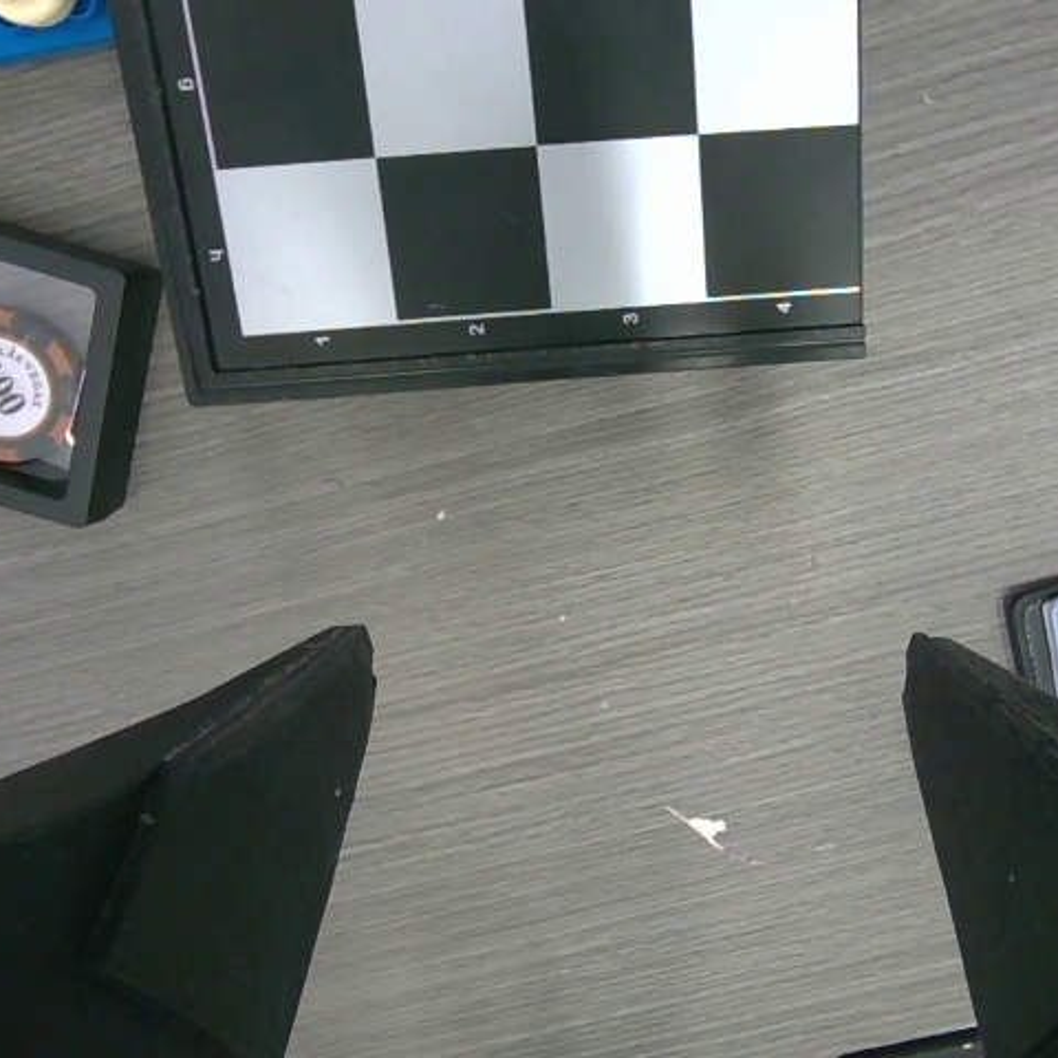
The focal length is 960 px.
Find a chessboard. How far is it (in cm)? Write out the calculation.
Pixel: (486, 188)
Edges: (150, 199), (860, 191)
Apparent size = sqrt((860 - 150)^2 + (199 - 191)^2) = 710 px
Real size: about 15.7 cm
Distance from the camera = focal length * real size / apparent size = 960 * 15.7 / 710 = 21.2 cm
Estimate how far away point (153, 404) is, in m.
0.26
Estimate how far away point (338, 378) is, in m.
0.22
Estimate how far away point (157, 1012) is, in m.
0.08
